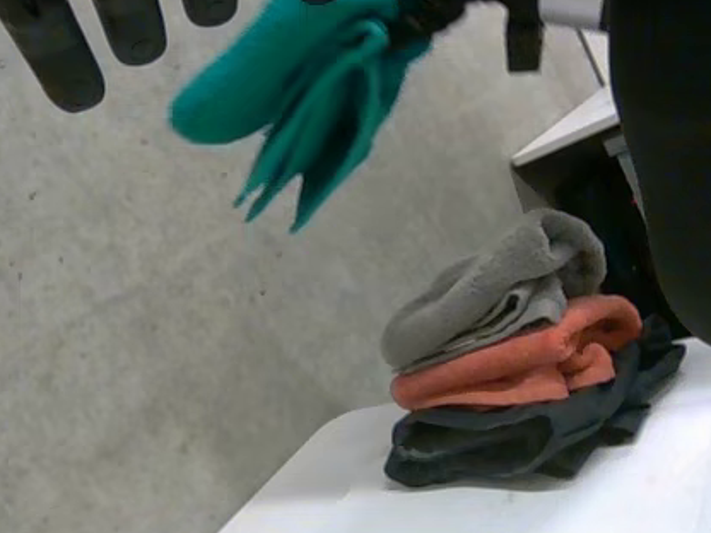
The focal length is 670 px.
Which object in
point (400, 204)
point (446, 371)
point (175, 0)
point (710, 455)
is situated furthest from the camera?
point (400, 204)

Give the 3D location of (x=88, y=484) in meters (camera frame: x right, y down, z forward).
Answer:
(-0.281, 0.229, 0.695)

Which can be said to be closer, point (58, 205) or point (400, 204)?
point (58, 205)

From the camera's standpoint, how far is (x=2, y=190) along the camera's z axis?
71.3 cm

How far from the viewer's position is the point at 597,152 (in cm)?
188.6

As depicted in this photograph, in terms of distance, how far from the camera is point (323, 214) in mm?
1115

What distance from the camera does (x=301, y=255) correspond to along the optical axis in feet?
3.43

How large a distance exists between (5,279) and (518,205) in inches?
51.24

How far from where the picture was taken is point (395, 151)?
133.7 centimetres

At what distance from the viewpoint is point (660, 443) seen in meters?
0.54

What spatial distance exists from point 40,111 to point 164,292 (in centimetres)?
25.9

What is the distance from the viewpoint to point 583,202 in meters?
1.93

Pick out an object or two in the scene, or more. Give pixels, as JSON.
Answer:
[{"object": "teal cloth", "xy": [305, 101]}]

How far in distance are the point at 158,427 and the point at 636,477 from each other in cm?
51.5

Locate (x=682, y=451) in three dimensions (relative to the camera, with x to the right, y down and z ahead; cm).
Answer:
(25.0, 14.2, 51.8)

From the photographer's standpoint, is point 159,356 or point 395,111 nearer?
point 159,356

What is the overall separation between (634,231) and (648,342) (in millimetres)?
1355

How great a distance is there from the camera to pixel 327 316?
1052mm
